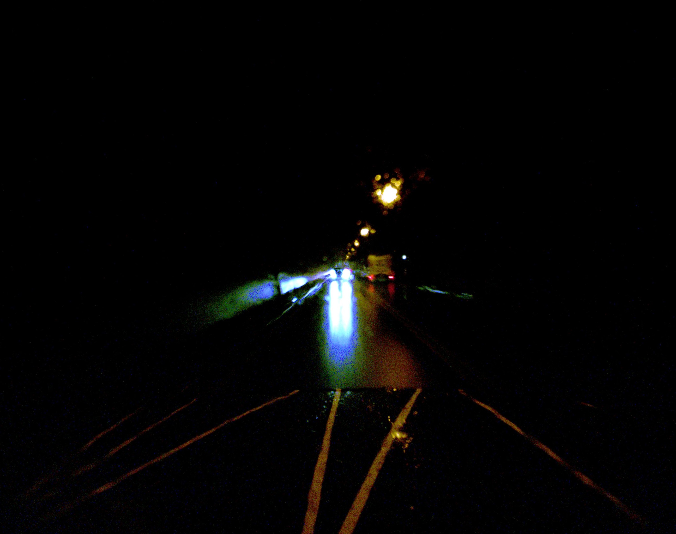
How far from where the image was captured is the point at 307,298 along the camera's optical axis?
533 inches

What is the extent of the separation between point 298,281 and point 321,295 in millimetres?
4386

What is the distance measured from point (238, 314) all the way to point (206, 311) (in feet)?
5.43

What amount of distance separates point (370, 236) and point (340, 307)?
17161 millimetres

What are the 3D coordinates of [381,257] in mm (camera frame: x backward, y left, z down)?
(-19265, -3435, -991)

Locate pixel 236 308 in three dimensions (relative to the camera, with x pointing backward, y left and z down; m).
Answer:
(-7.40, 3.21, 1.20)

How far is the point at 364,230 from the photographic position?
21843 millimetres

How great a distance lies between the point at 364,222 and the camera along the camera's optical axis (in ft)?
58.6

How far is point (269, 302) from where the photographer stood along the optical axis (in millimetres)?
10531

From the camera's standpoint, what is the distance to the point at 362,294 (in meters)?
14.6

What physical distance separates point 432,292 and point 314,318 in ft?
29.1

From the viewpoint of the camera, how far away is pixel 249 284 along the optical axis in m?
8.81

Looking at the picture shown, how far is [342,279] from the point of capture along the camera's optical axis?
28135 millimetres

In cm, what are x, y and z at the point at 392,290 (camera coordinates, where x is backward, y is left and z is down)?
(-1934, -432, 166)

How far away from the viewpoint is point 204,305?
5744mm

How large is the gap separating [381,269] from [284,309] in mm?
11631

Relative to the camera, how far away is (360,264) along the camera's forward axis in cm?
1934
